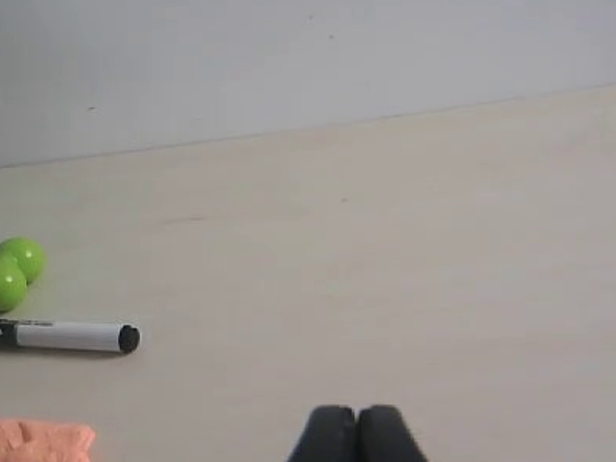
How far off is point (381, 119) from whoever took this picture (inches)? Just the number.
27

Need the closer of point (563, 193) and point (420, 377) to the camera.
point (420, 377)

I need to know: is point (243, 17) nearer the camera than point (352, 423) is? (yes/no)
No.

